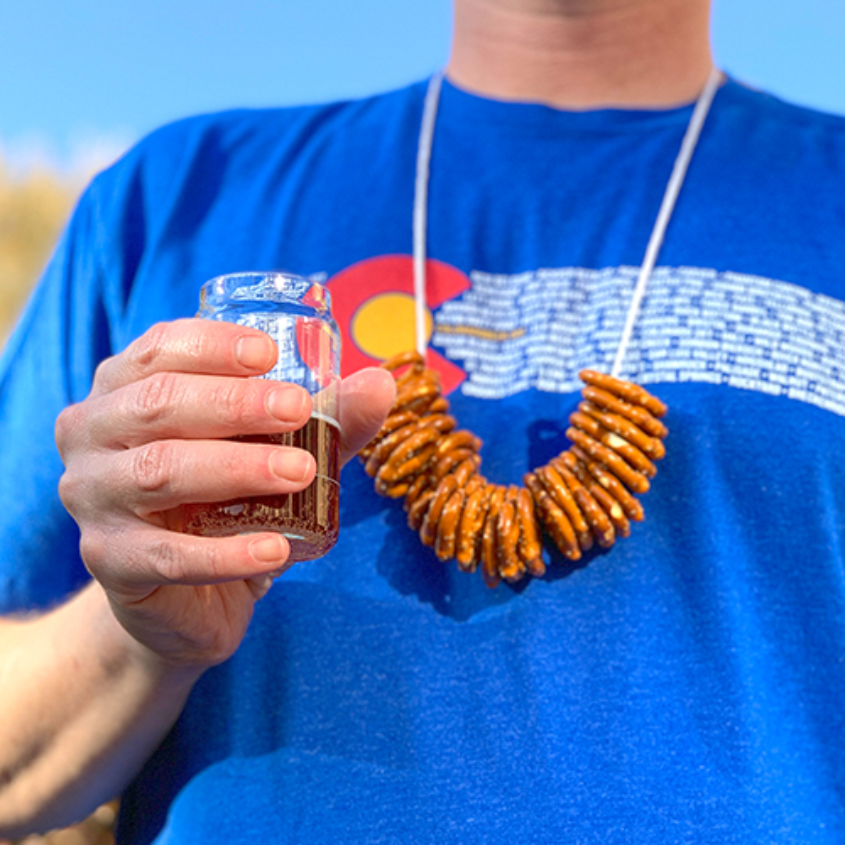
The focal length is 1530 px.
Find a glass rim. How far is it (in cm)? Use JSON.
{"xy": [266, 289], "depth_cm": 56.2}
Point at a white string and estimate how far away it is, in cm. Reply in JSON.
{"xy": [668, 210], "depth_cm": 69.1}
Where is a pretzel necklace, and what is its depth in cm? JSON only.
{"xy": [545, 494], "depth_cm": 62.5}
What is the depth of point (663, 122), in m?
0.728
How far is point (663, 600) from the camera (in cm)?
61.6
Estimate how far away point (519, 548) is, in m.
0.617
